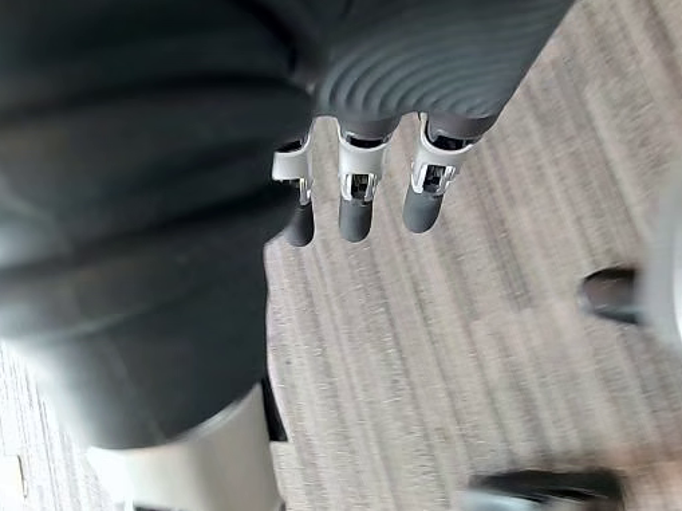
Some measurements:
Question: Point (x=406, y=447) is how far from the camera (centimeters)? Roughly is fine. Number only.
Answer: 64

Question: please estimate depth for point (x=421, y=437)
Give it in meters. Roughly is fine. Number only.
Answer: 0.63

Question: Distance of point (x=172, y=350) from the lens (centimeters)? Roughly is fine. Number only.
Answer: 5

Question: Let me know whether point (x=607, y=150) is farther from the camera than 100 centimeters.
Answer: No.

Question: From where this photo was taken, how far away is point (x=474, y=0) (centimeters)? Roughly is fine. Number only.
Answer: 7

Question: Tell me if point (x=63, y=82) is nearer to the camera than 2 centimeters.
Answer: No.

